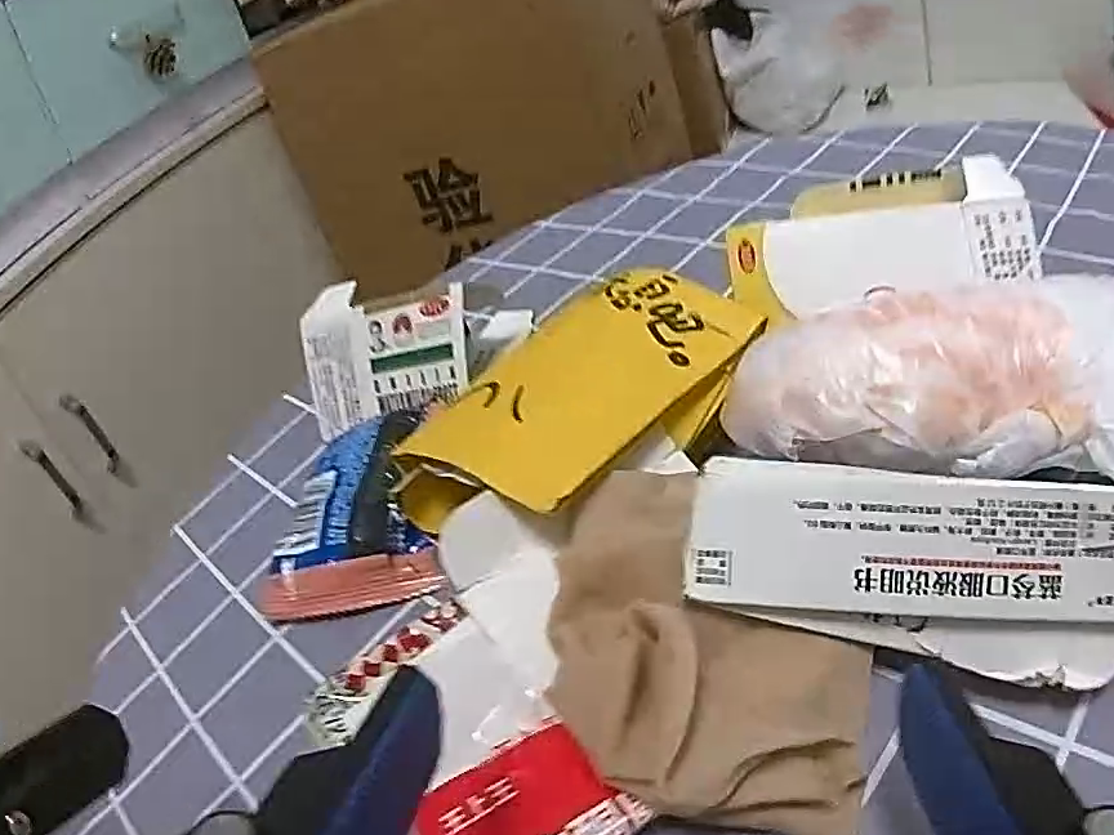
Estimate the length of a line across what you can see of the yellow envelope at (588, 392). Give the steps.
Actual span ≈ 10.5 cm
Edges: (404, 474), (767, 313)
Span in the image = √((767 - 404)² + (474 - 313)²) = 397 px
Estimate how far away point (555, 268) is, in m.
0.348
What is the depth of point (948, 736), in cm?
9.7
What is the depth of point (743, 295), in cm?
22.6
